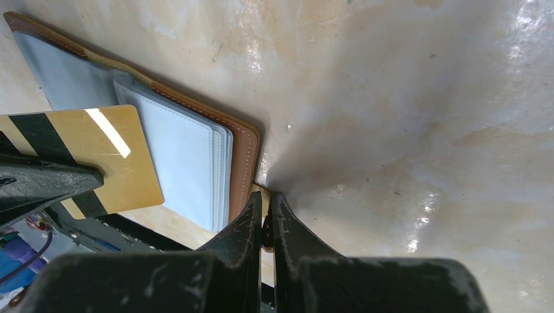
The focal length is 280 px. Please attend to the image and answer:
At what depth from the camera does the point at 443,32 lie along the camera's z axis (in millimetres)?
76

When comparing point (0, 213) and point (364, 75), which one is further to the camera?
point (0, 213)

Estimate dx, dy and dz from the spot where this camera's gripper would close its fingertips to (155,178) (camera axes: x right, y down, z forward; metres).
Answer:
(-0.071, -0.008, 0.024)

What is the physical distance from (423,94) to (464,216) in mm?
54

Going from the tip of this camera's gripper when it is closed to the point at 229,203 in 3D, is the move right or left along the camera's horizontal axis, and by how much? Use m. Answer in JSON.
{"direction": "left", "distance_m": 0.023}

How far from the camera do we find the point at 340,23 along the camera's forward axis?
0.282 ft

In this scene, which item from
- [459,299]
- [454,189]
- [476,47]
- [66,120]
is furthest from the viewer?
[66,120]

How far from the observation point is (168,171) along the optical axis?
16.4cm

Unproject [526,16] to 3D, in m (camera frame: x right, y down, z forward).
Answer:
(0.060, -0.034, 0.067)

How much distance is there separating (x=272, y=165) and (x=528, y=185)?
0.317 ft

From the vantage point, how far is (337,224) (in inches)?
5.68

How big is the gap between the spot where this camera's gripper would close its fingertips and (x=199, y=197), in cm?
4.5

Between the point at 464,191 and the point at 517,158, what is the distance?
0.066ft

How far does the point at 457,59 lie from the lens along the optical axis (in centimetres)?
7.8

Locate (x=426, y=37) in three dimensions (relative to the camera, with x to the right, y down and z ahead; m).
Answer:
(0.042, -0.034, 0.078)

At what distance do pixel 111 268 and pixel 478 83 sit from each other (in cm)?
9.6

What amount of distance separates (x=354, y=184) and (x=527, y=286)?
0.266 feet

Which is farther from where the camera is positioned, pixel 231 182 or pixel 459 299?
pixel 231 182

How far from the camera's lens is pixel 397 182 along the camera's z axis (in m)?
0.11

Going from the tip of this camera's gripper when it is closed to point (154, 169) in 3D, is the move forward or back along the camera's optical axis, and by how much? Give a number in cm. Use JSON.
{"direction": "forward", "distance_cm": 2.0}

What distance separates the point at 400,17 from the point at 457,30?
15mm

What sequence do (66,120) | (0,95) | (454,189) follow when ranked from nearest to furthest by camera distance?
1. (454,189)
2. (66,120)
3. (0,95)

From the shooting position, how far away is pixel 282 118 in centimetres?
11.8

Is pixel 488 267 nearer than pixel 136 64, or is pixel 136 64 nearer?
pixel 488 267

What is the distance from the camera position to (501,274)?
0.385 feet

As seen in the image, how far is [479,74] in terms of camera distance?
0.08 meters

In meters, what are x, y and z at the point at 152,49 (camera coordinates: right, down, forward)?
(-0.057, -0.049, 0.127)
